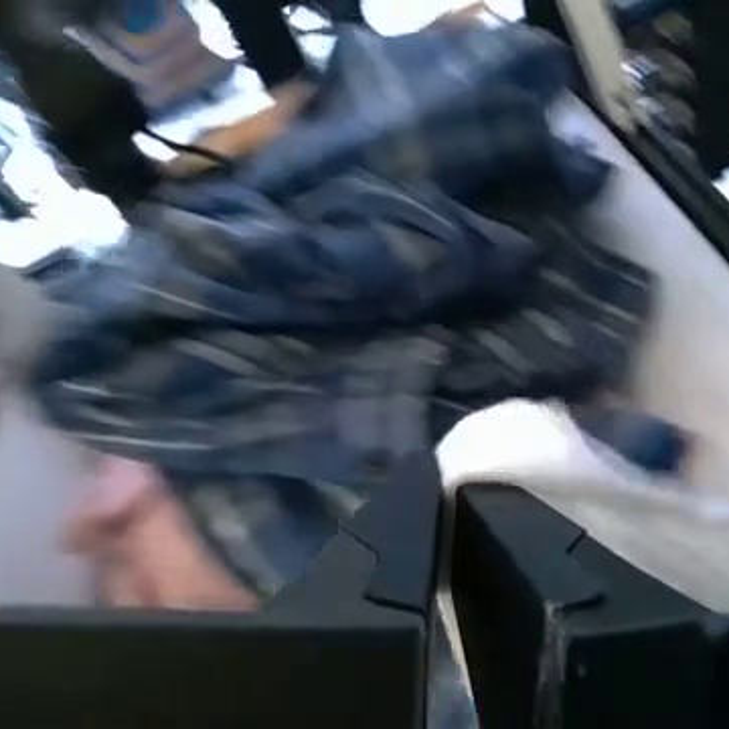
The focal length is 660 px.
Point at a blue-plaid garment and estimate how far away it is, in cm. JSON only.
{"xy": [347, 292], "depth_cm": 25.1}
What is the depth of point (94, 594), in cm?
36.7
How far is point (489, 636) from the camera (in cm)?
7.4
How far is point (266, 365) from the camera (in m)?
0.244
